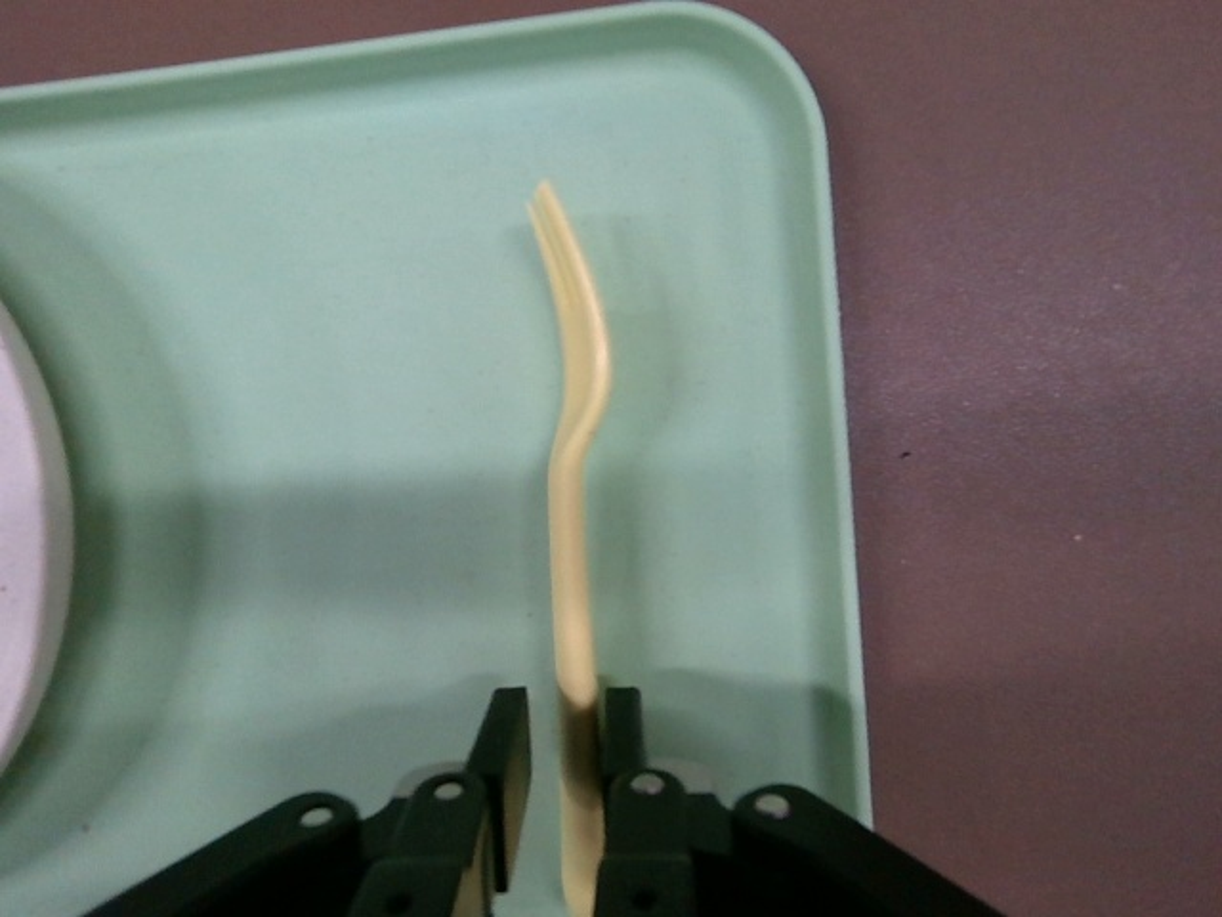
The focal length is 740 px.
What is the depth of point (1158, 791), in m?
0.156
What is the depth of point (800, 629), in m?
0.161
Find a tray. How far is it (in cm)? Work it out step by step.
Pixel: (273, 287)
Opposite edges: (76, 486), (844, 445)
Size in the image = sqrt((844 - 76)^2 + (486 - 445)^2) = 769 px
Physical size: about 18.2 cm
Distance from the camera = focal length * physical size / size in the image = 740 * 18.2 / 769 = 17.5 cm
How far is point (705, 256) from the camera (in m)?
0.162
